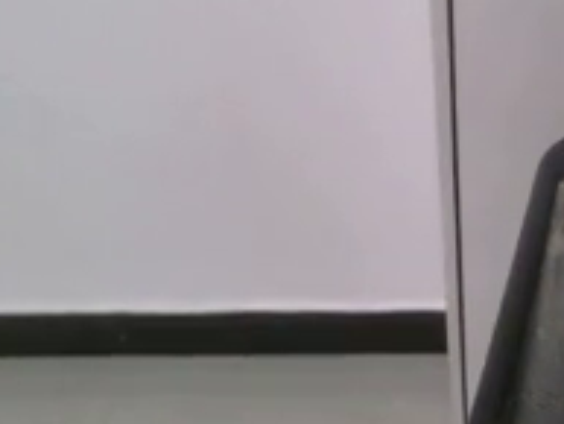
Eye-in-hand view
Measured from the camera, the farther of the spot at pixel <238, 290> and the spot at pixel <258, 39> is the spot at pixel <238, 290>.
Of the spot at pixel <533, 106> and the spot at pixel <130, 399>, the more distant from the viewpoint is the spot at pixel <130, 399>.
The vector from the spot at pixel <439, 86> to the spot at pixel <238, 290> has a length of 559 millimetres.
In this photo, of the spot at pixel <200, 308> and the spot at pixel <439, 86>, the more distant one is the spot at pixel <200, 308>.
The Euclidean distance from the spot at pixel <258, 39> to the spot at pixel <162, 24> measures 76 millimetres.
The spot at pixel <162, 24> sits 813 millimetres from the camera.
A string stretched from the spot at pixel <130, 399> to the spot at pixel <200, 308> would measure 116 millimetres.
